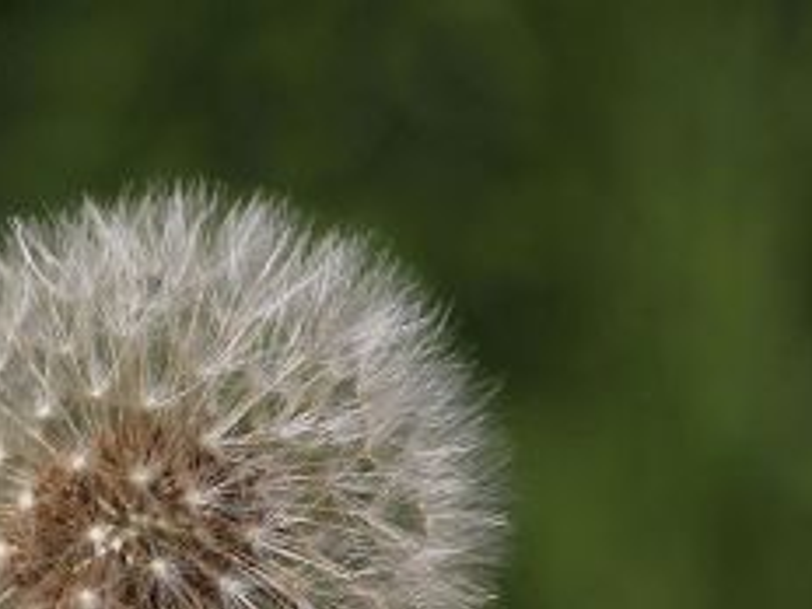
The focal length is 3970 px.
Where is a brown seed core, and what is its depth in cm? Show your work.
Location: (134, 533)
Edge pixels: (12, 582), (250, 481)
Size in the image = √((250 - 12)² + (582 - 481)²) = 259 px
Actual size ≈ 1.5 cm
Distance = focal length × actual size / size in the image = 3970 × 1.5 / 259 = 23.0 cm
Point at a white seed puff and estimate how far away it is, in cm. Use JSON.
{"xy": [134, 533], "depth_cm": 22.8}
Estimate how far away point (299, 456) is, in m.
0.232
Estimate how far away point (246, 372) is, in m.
0.233
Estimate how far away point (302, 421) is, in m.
0.232
